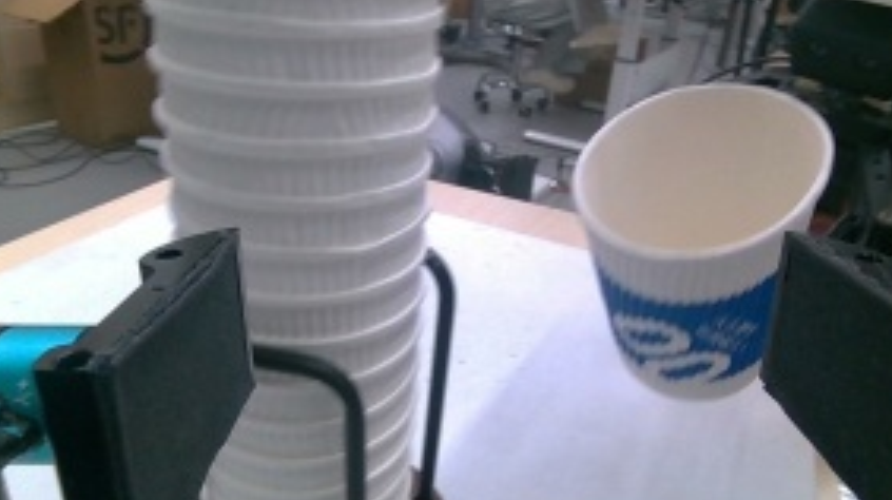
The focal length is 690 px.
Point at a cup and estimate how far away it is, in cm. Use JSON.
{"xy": [700, 254], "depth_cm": 18.8}
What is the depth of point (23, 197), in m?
2.041
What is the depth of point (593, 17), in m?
2.970
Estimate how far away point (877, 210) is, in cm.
23.1
